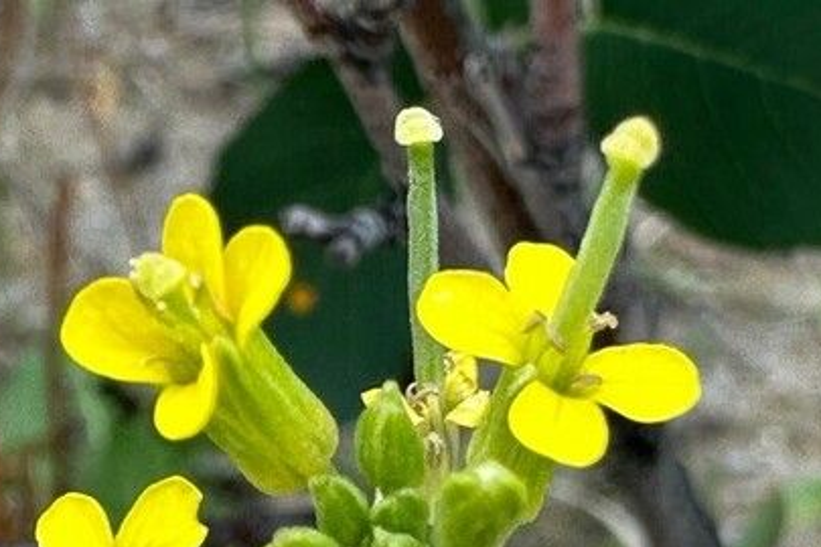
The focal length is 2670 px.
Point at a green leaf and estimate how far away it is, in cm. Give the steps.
Pixel: (323, 292)
Opposite edges: (282, 86), (359, 410)
Size in pixels = sqrt((359 - 282)^2 + (410 - 86)^2) = 333 px
True size: about 2.0 cm
Depth = focal length * true size / size in pixels = 2670 * 2.0 / 333 = 16.0 cm
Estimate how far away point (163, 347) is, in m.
0.105
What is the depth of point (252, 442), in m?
0.106
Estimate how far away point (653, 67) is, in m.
0.153
